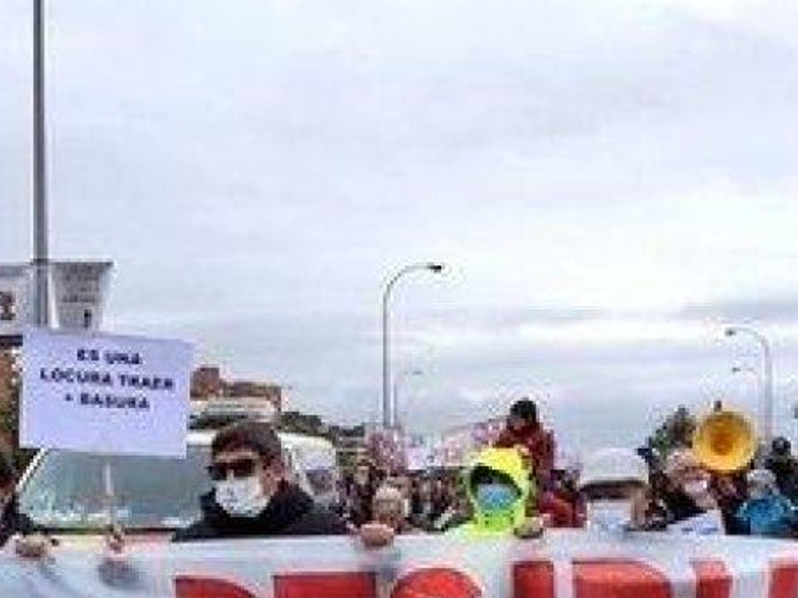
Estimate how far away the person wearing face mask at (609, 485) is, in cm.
627.0
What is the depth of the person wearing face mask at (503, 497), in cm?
642.2
